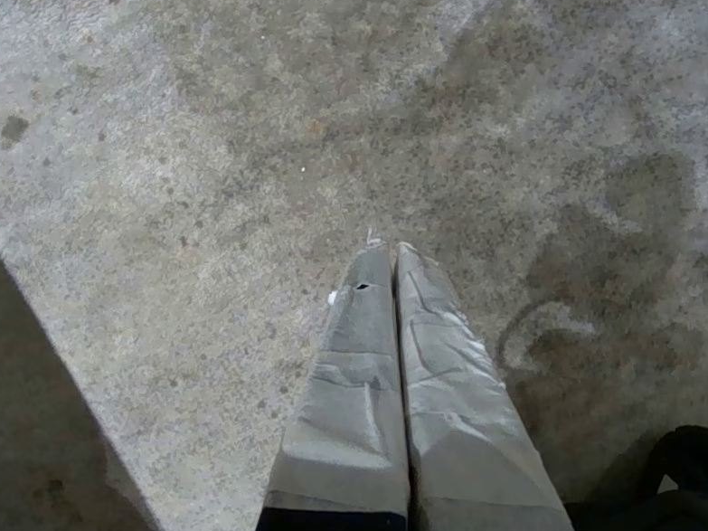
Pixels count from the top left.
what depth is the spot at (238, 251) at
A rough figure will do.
That's 52 cm.
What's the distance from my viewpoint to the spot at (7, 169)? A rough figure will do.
Estimated at 50 cm.
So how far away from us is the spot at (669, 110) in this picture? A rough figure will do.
Maybe 51 cm.
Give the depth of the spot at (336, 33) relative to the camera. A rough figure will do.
I'd estimate 50 cm.
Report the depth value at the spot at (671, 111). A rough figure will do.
About 51 cm.
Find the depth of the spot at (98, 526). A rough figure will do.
I'd say 54 cm.
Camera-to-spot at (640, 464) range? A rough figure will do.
55 cm, roughly.
